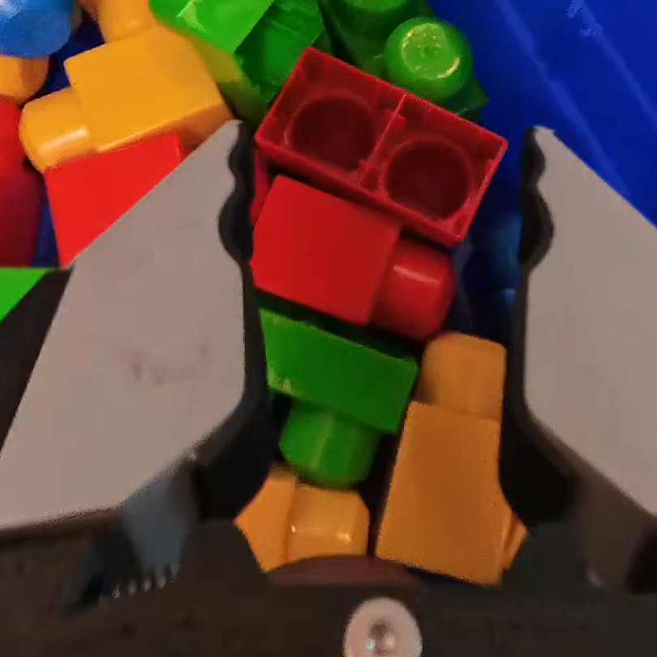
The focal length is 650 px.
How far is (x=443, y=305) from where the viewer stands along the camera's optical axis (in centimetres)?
18.2

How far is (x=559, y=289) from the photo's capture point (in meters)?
0.087

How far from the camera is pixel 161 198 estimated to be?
0.351 ft

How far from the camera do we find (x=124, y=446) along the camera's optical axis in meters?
0.075

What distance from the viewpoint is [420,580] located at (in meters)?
0.192

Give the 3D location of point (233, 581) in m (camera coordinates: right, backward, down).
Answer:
(-0.008, -0.064, 0.021)

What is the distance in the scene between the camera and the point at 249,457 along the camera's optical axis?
8.0cm

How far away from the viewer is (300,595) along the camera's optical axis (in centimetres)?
5.9

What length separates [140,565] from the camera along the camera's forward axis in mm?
74

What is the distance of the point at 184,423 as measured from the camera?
0.076 m
